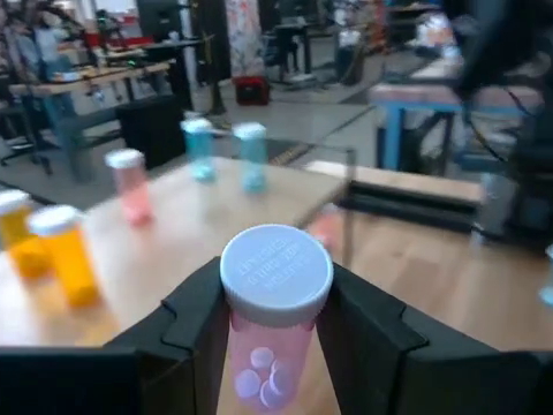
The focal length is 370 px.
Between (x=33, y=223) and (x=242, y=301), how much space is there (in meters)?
0.178

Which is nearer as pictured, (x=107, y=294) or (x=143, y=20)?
(x=107, y=294)

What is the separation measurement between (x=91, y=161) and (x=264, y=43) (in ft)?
10.020

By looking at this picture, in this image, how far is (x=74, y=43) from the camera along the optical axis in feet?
10.608

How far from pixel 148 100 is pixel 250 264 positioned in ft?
11.217

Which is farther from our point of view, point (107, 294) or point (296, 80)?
point (296, 80)

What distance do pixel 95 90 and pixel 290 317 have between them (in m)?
3.618

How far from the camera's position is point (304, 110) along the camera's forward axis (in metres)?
4.681

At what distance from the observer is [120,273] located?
256mm

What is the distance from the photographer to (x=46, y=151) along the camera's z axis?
3.382 metres

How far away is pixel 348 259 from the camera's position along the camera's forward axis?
1.667ft

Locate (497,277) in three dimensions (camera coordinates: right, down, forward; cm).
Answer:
(25.8, 8.2, 45.9)

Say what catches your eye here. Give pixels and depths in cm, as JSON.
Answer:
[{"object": "pink bottle", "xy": [274, 310], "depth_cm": 8.2}]

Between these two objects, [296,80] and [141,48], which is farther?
[296,80]

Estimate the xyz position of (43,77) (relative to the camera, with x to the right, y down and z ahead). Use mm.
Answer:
(-1966, -1095, 2968)

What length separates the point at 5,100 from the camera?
3466 millimetres

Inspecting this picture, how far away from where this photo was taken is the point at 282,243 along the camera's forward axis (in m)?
0.094

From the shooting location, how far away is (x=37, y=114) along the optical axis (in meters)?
3.314
